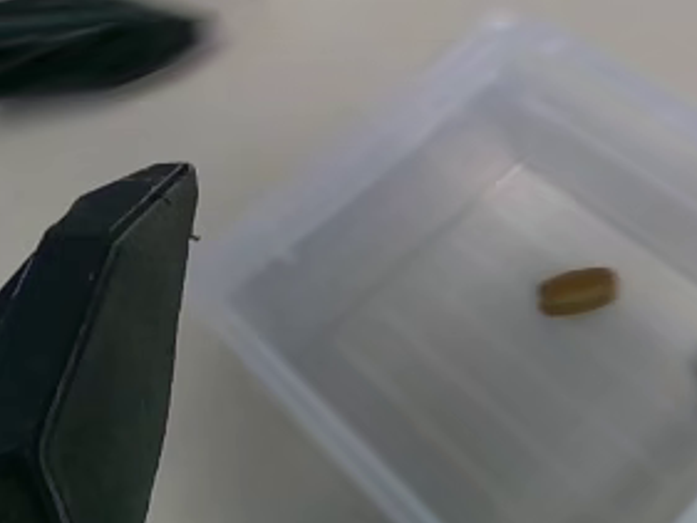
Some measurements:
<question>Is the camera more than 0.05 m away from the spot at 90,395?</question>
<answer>yes</answer>
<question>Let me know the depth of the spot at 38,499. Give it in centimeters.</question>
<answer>In camera coordinates, the spot at 38,499 has a depth of 8 cm.</answer>
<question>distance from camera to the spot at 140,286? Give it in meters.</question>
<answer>Along the camera's viewing axis, the spot at 140,286 is 0.10 m out.</answer>
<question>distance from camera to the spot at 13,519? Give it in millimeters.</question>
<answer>The distance between the lens and the spot at 13,519 is 79 mm.</answer>
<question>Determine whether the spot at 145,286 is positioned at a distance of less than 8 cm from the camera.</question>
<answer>no</answer>
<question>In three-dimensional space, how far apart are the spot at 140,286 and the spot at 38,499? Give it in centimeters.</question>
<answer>The estimated distance from the spot at 38,499 to the spot at 140,286 is 3 cm.</answer>
